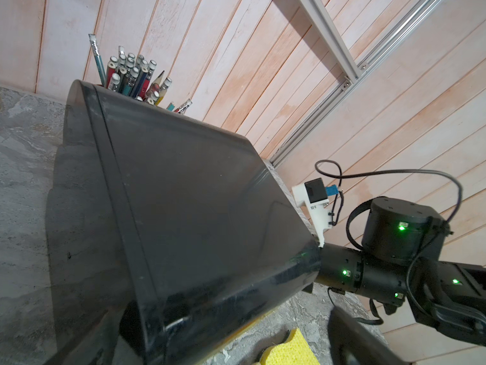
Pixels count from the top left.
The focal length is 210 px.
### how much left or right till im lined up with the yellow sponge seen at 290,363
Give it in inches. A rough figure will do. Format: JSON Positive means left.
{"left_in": -4}

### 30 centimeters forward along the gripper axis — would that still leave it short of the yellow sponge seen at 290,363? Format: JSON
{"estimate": false}

